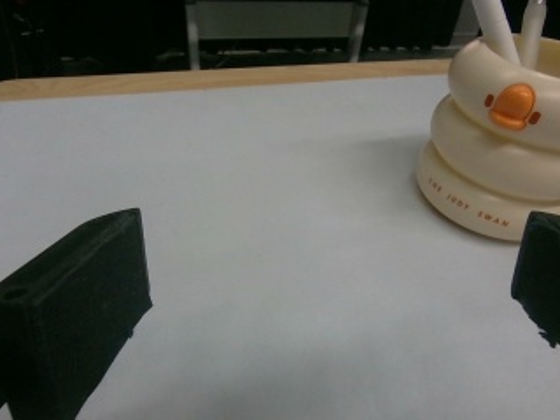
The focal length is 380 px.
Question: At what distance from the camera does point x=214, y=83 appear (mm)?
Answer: It's 425 mm away.

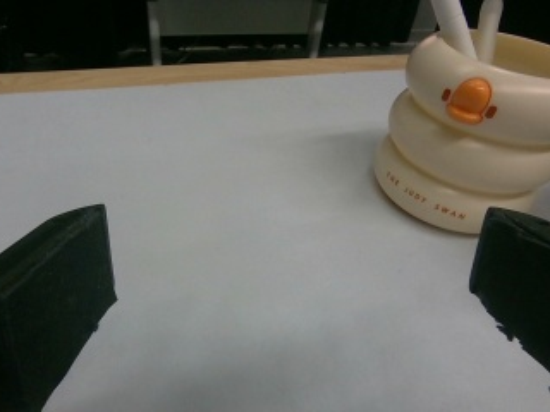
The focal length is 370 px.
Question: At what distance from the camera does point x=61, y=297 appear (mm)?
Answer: It's 68 mm away.

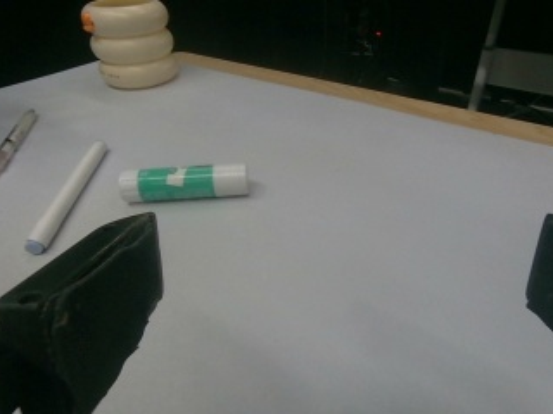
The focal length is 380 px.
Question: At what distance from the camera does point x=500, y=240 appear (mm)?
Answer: It's 243 mm away.

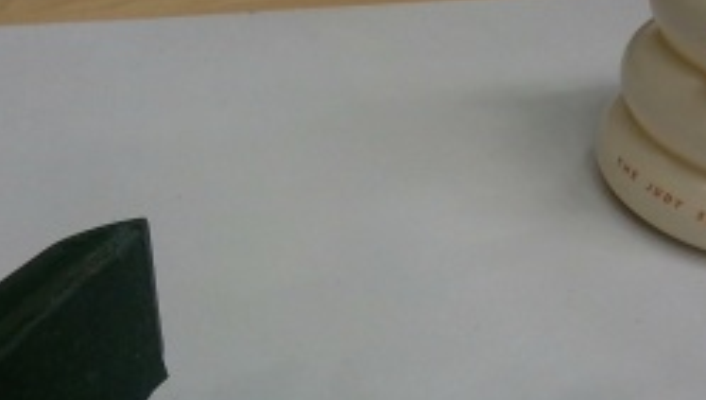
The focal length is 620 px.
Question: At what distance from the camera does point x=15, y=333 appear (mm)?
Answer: It's 62 mm away.

